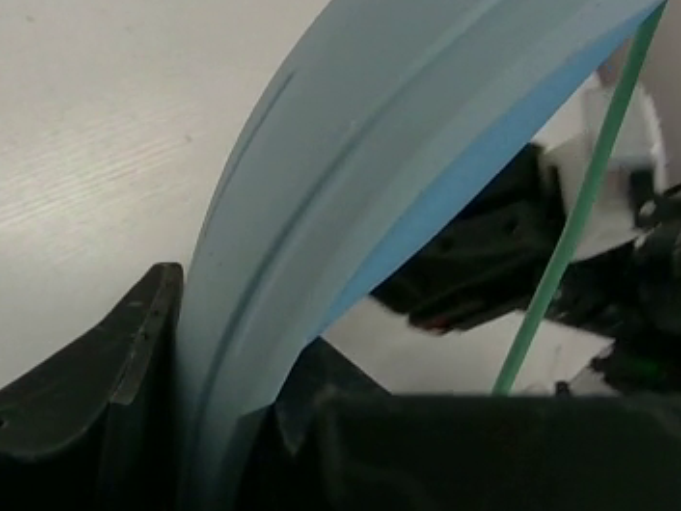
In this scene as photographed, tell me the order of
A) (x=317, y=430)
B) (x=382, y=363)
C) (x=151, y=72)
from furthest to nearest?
(x=382, y=363) → (x=151, y=72) → (x=317, y=430)

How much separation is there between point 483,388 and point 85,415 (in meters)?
0.600

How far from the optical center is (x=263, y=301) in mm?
83

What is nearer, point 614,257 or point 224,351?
point 224,351

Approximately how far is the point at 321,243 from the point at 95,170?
0.419 metres

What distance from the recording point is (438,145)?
7.6 centimetres

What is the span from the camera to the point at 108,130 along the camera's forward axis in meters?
0.473

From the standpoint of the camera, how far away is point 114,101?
1.566 feet

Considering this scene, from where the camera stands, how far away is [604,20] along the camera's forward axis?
0.246 ft

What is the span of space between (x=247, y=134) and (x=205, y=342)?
0.091 feet

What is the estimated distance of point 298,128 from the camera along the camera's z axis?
0.284 feet

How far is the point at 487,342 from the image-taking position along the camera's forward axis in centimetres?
66.0

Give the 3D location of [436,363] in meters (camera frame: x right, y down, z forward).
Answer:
(0.075, 0.085, 0.623)

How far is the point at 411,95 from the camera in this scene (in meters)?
0.077

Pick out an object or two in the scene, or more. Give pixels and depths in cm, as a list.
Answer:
- blue headband (392, 132): 7.7 cm

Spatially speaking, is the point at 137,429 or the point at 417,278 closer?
the point at 137,429

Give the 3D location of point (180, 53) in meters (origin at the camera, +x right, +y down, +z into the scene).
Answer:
(-0.112, -0.141, 0.510)

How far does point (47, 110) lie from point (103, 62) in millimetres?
52
